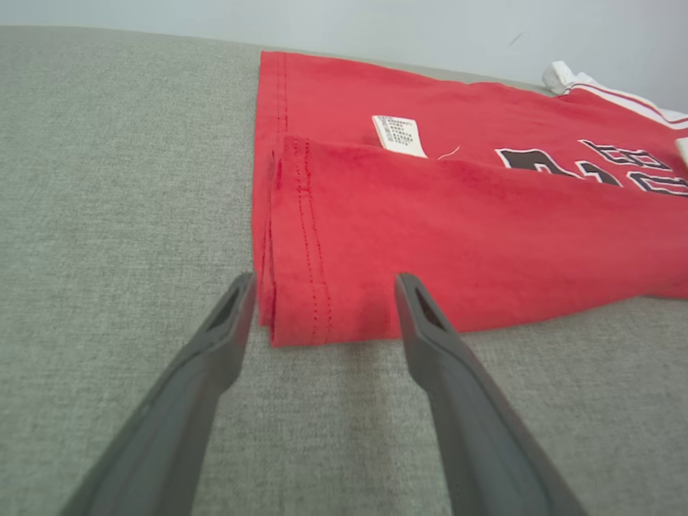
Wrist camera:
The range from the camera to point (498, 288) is 5.4 inches.
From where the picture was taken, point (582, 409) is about 4.9 inches away.
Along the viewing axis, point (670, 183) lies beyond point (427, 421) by 4.4 inches.
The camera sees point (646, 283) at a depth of 6.1 inches.
